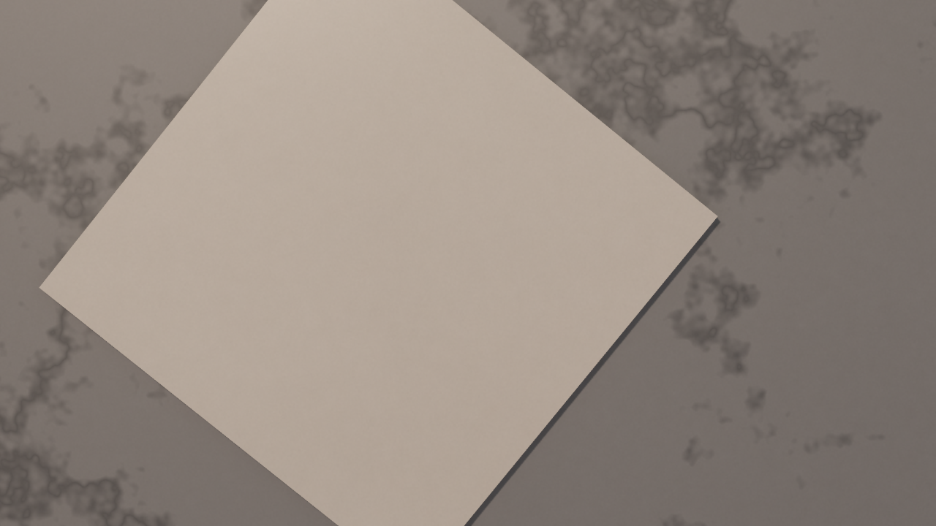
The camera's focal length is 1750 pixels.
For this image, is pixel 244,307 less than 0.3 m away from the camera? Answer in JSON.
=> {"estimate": false}
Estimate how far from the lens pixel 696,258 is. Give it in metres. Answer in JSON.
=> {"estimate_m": 0.398}
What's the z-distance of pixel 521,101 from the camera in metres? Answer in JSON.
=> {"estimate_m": 0.393}
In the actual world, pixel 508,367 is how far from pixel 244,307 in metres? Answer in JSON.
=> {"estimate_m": 0.061}
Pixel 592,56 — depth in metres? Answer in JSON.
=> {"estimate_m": 0.395}
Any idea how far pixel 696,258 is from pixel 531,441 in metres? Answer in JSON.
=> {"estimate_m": 0.056}
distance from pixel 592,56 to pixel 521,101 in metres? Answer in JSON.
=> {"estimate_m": 0.019}
